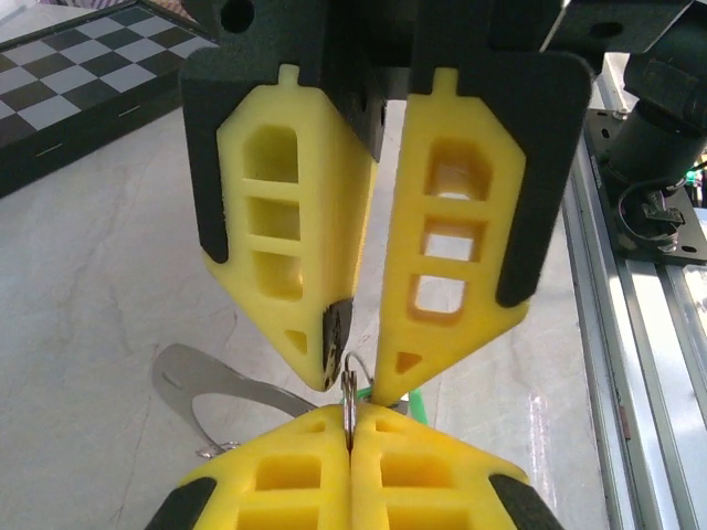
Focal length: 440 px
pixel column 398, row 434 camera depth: 8 centimetres.
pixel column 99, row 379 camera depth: 27 centimetres.
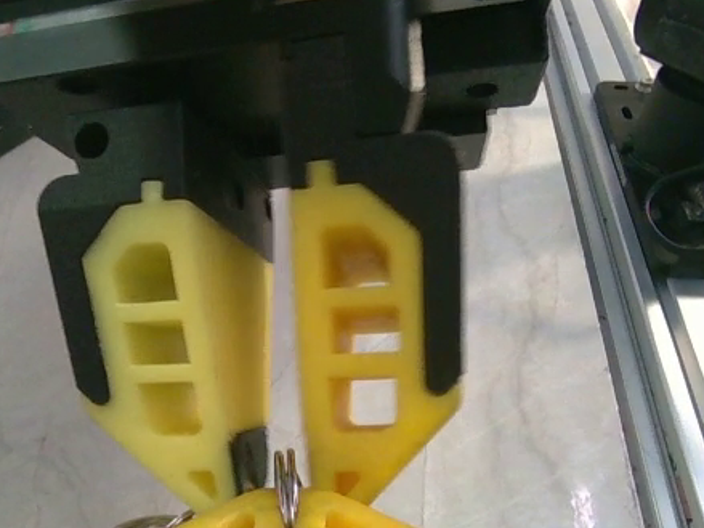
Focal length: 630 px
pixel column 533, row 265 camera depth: 38 centimetres.
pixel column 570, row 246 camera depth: 40 centimetres.
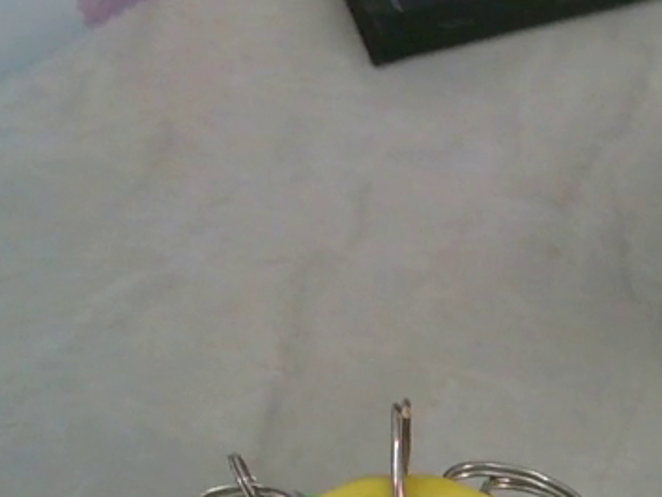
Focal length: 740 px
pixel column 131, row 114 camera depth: 48 centimetres.
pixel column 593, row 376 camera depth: 34 centimetres.
